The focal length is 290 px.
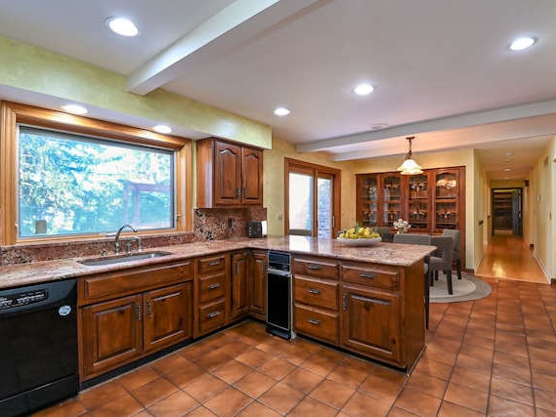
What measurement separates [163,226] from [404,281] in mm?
2548

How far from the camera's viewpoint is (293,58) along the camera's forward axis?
216cm

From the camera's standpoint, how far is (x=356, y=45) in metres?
1.96

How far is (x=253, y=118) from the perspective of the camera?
3618 millimetres

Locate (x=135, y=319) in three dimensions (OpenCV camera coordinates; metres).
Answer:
(-1.08, 0.85, 2.28)

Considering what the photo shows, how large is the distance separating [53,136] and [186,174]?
123 cm

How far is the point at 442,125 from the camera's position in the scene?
346 cm

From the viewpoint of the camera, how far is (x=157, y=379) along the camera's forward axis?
2178mm

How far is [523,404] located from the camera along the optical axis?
1.77 m

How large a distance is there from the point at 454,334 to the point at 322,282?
4.81 feet

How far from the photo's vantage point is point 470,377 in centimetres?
208

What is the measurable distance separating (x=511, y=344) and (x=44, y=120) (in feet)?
14.4

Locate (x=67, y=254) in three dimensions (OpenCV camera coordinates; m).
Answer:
(-1.74, 0.38, 2.50)

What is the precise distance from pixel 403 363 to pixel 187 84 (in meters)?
2.87

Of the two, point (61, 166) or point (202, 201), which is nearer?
point (61, 166)

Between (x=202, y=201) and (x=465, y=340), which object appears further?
(x=202, y=201)

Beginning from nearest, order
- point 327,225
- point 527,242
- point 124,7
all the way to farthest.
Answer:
1. point 124,7
2. point 327,225
3. point 527,242

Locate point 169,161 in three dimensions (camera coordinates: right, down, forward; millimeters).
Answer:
(-1250, -541, 3449)

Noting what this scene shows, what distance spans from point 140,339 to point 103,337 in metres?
0.28

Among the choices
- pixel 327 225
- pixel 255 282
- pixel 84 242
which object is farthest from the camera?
pixel 327 225

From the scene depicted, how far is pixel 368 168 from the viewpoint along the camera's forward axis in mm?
6422

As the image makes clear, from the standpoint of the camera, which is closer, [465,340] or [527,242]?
[465,340]

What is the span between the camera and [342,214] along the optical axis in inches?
244
